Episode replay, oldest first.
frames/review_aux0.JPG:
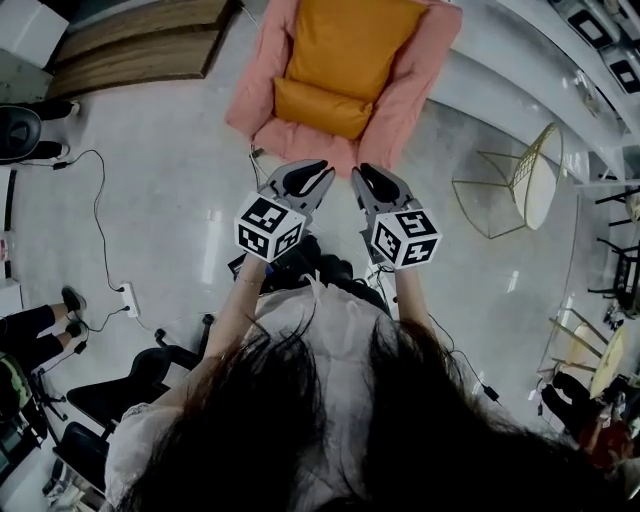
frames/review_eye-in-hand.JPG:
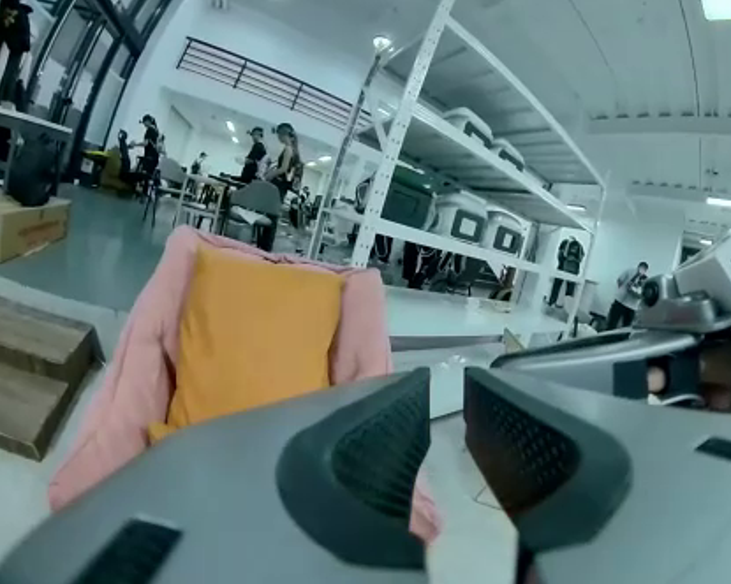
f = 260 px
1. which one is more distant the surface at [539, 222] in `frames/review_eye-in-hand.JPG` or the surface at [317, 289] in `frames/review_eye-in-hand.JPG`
the surface at [539, 222] in `frames/review_eye-in-hand.JPG`
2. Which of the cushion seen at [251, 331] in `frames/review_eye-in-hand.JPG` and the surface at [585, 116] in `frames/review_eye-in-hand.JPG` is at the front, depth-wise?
the cushion seen at [251, 331] in `frames/review_eye-in-hand.JPG`
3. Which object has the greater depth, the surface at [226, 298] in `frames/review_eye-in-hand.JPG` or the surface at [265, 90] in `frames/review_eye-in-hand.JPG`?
the surface at [265, 90] in `frames/review_eye-in-hand.JPG`
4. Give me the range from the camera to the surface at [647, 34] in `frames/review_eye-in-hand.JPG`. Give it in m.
0.560 meters
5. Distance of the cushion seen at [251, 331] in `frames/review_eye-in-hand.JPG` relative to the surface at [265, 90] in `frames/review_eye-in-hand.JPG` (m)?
6.402 meters
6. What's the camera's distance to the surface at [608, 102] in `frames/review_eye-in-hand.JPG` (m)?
1.385 meters
